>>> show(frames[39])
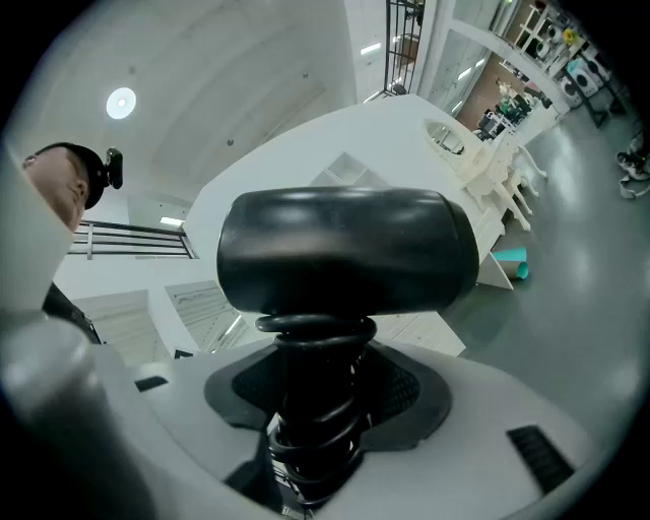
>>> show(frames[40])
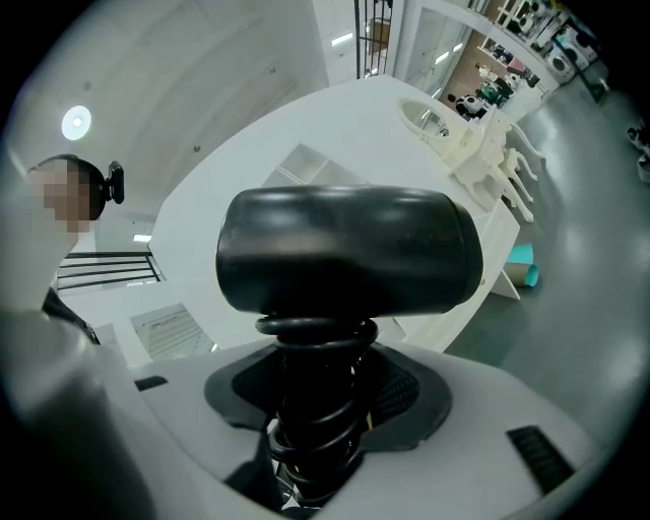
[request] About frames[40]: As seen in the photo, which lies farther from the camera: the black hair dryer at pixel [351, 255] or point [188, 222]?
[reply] Point [188, 222].
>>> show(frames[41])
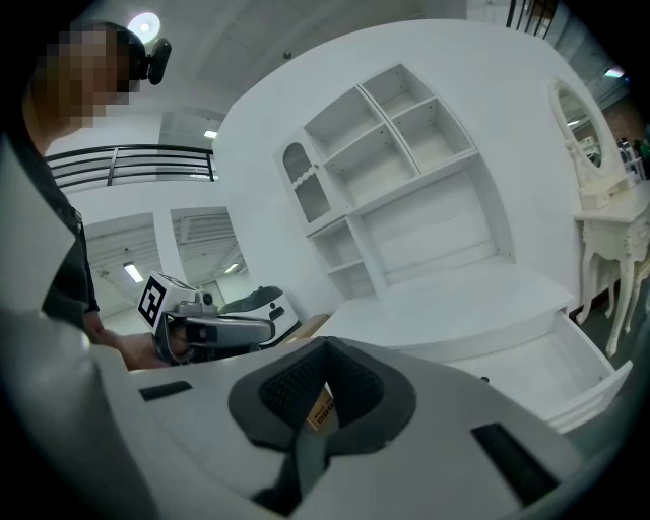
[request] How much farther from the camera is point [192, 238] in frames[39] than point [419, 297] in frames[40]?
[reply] 2.01 meters.
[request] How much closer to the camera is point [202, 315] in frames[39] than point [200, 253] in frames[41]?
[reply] 0.38 meters.
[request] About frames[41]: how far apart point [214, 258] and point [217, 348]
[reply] 4.45 meters.
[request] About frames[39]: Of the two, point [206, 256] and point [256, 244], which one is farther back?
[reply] Point [206, 256].
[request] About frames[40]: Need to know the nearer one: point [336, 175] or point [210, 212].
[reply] Point [336, 175].
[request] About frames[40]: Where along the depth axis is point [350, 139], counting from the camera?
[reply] 1.19 meters.
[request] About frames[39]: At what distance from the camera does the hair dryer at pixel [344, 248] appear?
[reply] 0.06 meters.
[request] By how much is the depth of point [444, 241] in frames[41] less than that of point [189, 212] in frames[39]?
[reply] 1.36 meters.
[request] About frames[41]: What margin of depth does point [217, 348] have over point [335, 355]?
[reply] 0.03 meters.
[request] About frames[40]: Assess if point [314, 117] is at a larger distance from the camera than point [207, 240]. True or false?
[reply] False.
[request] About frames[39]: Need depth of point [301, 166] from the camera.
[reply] 1.64 meters.
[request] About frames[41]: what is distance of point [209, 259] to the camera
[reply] 3.41 meters.
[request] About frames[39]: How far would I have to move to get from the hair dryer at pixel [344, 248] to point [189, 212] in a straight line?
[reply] 3.26 meters.
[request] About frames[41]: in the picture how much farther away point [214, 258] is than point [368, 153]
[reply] 2.75 meters.
